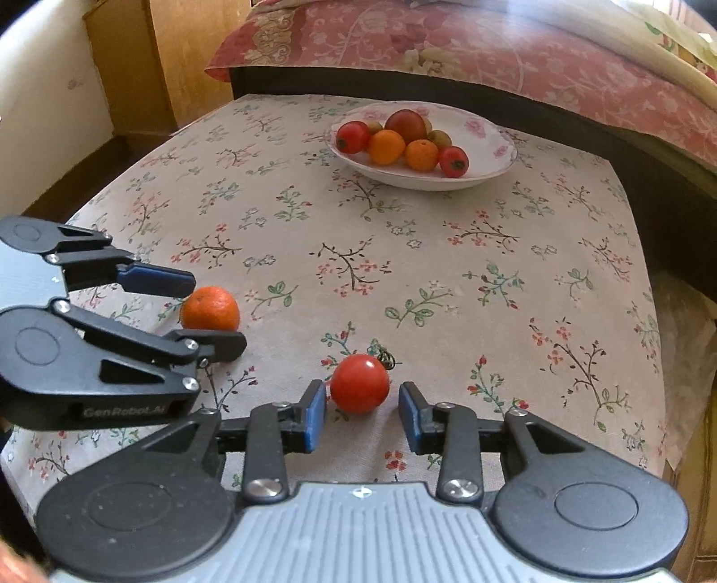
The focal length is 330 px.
1. From the viewpoint of this shot, is the surface at 368,176 under 40 cm away?
yes
2. Work out how far the surface at 454,39 is from the camera's viewpoint.
roughly 30.1 cm
3. Does the surface at 260,340 lie beyond 50 cm of the camera?
no
